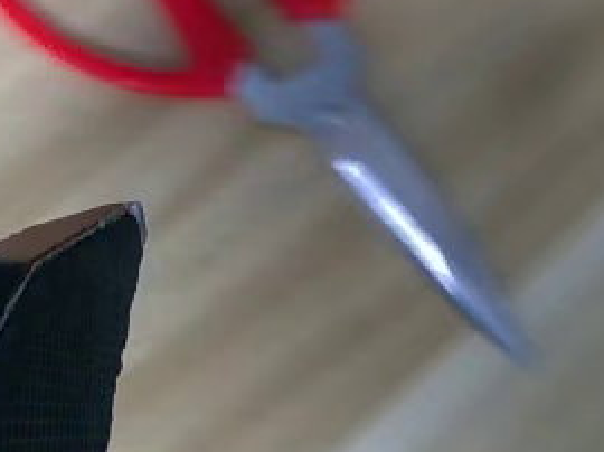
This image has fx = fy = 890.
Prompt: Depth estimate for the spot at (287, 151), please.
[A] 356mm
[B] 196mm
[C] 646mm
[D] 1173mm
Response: B

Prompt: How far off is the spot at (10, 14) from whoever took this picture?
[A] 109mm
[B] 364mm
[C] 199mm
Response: C

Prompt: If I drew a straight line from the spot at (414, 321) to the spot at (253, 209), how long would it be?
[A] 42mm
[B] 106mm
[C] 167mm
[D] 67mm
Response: A

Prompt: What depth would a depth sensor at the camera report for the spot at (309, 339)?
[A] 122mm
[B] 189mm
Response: B

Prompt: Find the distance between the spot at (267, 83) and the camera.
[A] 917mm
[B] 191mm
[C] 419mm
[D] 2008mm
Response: B

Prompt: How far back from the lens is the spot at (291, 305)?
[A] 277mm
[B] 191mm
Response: B

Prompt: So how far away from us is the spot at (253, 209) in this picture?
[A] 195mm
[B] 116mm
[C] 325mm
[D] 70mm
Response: A

